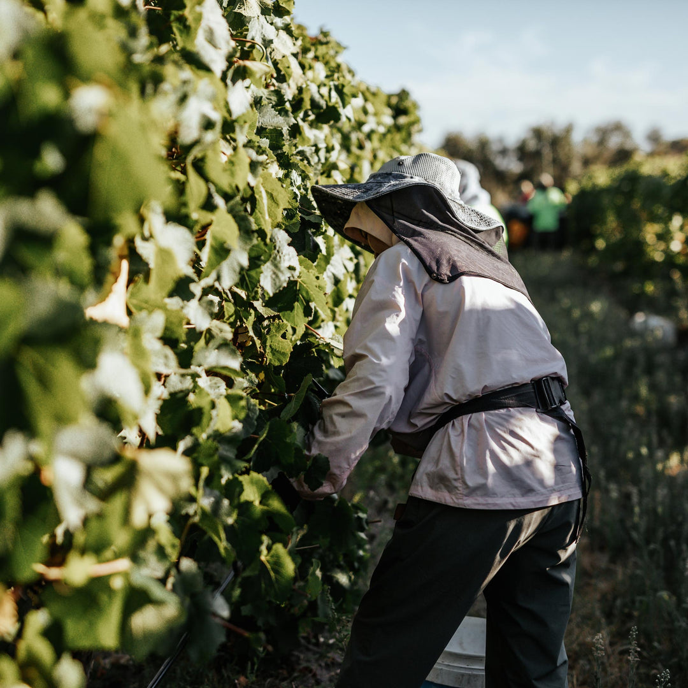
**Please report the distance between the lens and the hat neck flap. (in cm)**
197 centimeters

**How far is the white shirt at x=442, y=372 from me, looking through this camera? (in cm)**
190 centimeters

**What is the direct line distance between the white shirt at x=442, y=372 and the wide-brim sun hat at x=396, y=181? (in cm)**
41 centimeters

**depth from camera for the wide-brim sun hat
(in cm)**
200 centimeters

